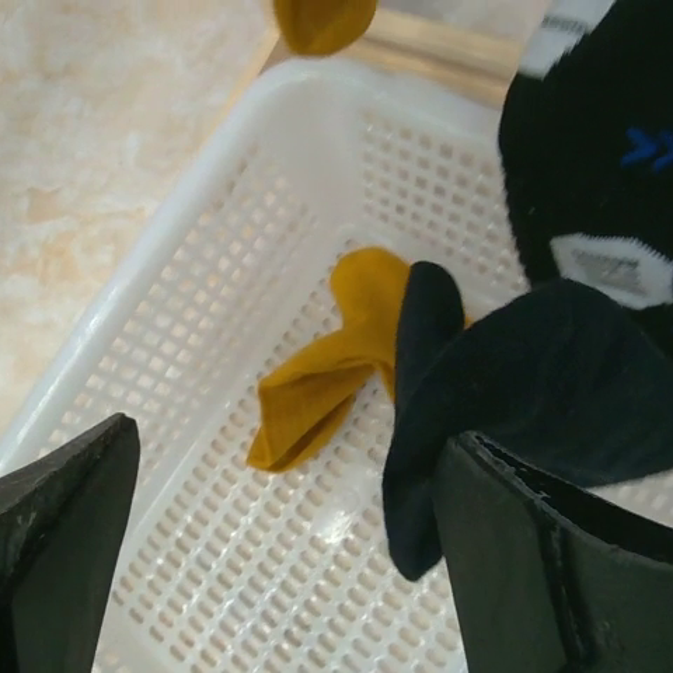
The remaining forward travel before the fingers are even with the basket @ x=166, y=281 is 13.1 cm.
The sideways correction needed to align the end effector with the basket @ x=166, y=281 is 5.9 cm left.
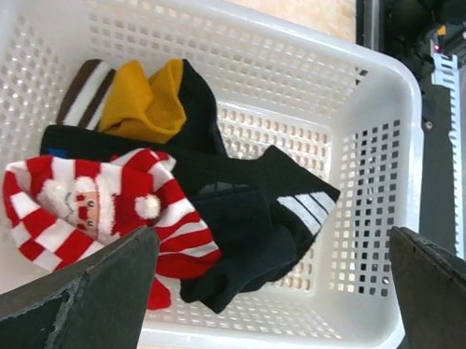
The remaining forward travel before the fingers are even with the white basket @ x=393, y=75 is 23.7 cm.
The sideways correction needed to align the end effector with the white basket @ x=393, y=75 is 11.1 cm right.
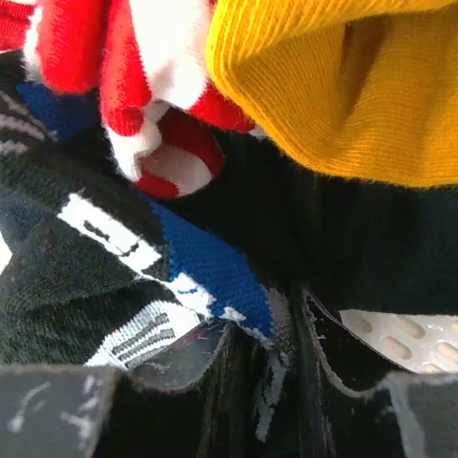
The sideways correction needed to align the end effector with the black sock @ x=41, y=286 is 6.6 cm left.
